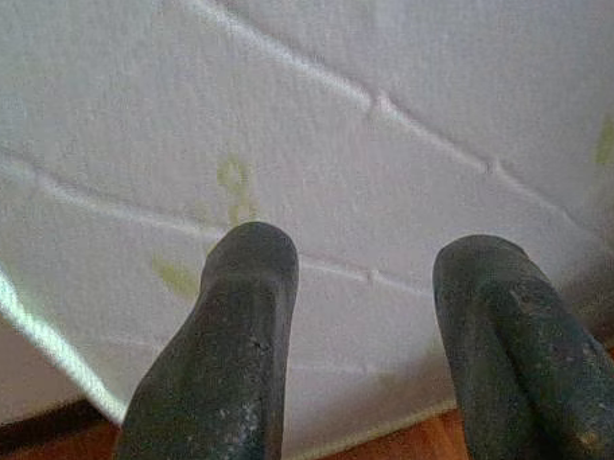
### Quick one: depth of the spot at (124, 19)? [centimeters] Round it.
Roughly 20 centimeters.

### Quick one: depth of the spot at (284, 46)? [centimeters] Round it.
Roughly 23 centimeters.

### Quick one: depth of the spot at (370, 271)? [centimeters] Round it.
Roughly 38 centimeters.

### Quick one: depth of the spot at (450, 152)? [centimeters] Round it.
Roughly 31 centimeters.

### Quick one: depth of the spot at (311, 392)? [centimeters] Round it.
Roughly 50 centimeters.

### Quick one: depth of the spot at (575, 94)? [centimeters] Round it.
Roughly 31 centimeters.

